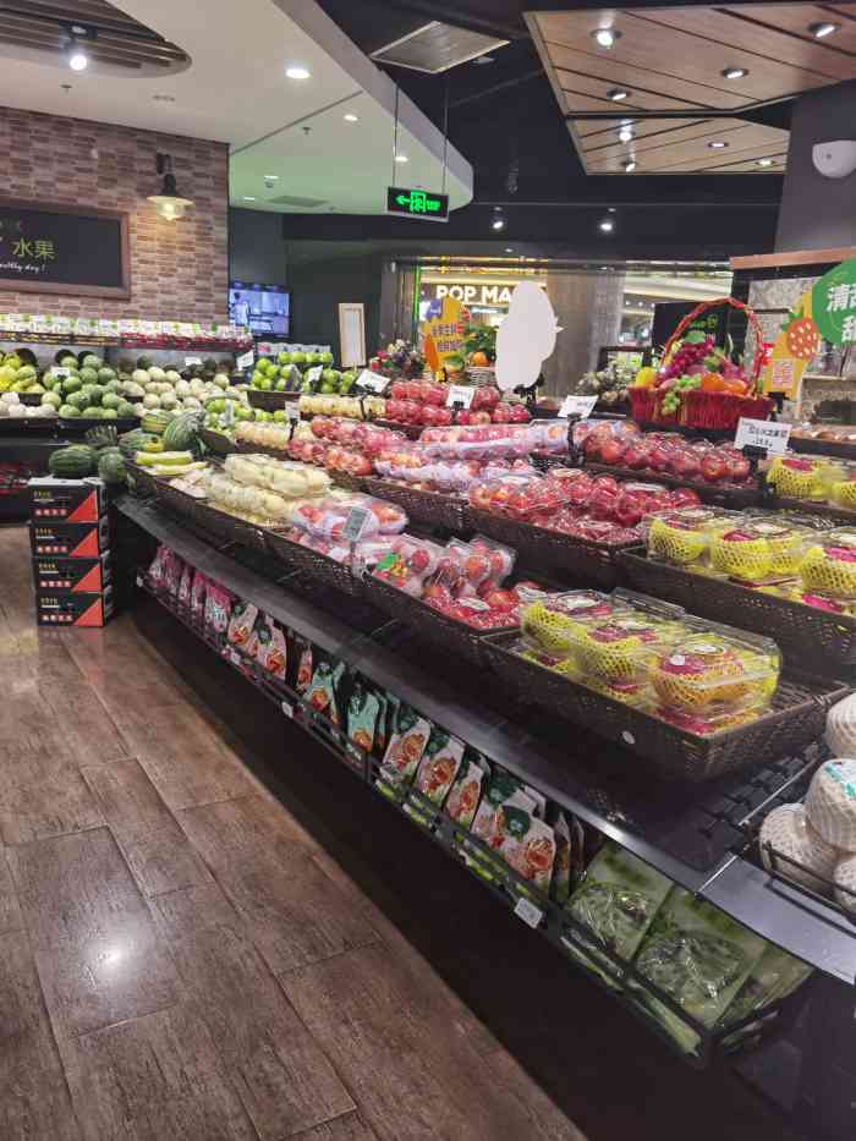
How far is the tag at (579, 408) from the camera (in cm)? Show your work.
Edges: (559, 406), (594, 406)
True size ≈ 11.3 cm
Apparent size = 594 - 559 = 35 px
Focal length ≈ 890 px
Distance = focal length × true size / apparent size = 890 × 11.3 / 35 = 287.3 cm
